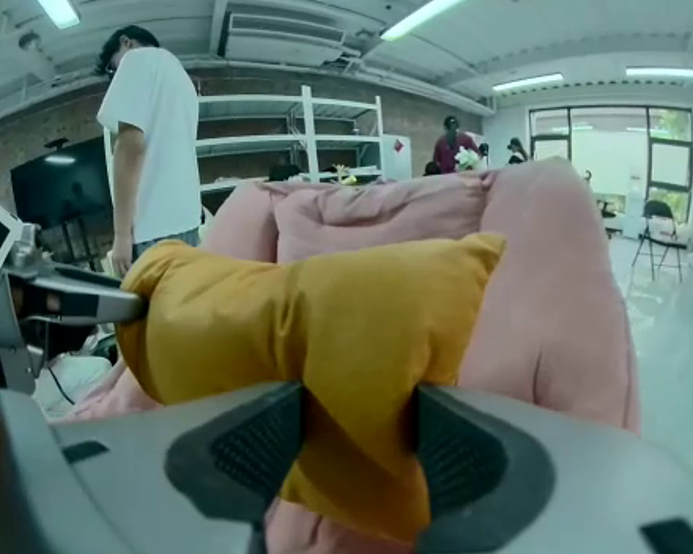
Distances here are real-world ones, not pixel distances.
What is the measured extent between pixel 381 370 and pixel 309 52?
3.404m

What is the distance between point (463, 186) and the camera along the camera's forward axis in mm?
299

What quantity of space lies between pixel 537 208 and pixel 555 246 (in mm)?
56

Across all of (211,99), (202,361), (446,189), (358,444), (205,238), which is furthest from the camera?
(211,99)

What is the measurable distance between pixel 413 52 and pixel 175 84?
372.0 centimetres

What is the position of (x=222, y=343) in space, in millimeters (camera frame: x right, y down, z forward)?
(-65, 36, 118)

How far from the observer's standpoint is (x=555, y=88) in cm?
286.4

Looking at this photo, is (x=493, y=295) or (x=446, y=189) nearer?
(x=493, y=295)

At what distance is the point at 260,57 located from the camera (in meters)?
2.093

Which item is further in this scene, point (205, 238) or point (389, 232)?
point (205, 238)

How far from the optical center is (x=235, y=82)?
7.311ft

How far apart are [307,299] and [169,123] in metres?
0.842

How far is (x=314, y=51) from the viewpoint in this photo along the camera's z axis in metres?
2.124

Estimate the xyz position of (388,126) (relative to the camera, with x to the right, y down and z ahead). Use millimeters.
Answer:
(662, -2454, 3429)

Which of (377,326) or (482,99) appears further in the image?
(482,99)

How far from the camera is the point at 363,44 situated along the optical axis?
2.380m

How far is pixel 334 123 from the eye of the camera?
2982 millimetres

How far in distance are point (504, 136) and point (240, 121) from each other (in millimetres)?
5183

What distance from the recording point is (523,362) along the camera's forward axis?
0.183 metres

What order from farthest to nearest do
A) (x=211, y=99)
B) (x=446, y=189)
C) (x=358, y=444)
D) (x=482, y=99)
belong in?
(x=482, y=99) → (x=211, y=99) → (x=446, y=189) → (x=358, y=444)

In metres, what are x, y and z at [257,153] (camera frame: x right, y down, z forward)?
(-1.091, -1.480, 2.591)

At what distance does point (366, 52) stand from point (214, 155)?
7.752ft

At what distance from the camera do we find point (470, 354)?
25.6 centimetres
